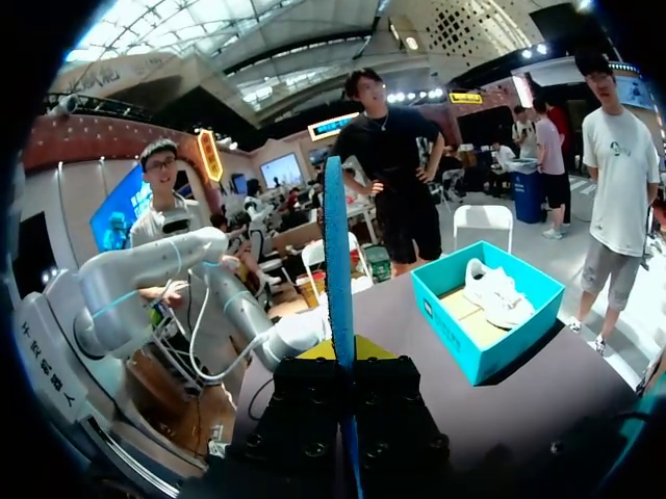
[INFO] shallower of the spot at (252, 313) and the spot at (239, 148): spot at (252, 313)
[INFO] shallower of the spot at (308, 90) and the spot at (272, 392): spot at (272, 392)
[INFO] shallower of the spot at (423, 329) and the spot at (246, 112): spot at (423, 329)
